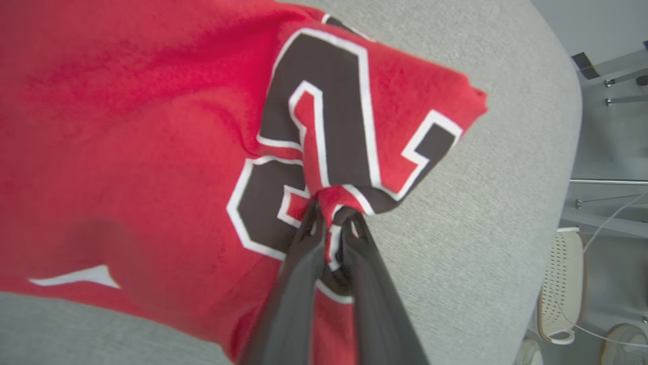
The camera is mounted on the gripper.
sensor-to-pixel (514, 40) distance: 0.239 m
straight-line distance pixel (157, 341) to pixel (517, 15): 0.411 m
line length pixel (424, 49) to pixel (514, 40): 0.130 m
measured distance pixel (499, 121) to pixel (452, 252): 0.126 m
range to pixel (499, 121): 0.222 m
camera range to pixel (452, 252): 0.199 m
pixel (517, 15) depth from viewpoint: 0.249 m
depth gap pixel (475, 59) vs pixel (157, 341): 0.076 m
